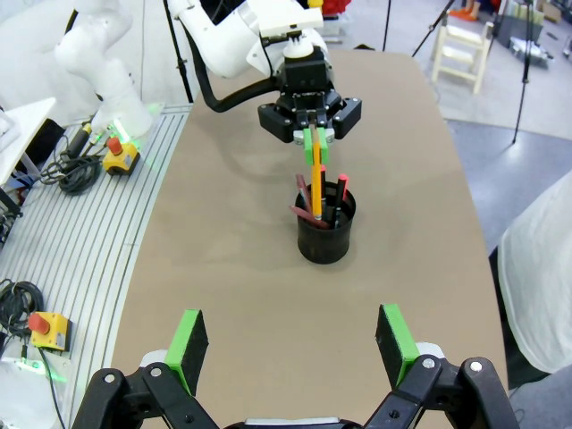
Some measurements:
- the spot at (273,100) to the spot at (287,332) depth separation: 29 centimetres
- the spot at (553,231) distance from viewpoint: 41 centimetres
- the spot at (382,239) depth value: 51 centimetres
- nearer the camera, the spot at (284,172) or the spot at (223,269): The spot at (223,269)
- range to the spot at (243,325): 45 centimetres
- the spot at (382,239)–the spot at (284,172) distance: 22 centimetres
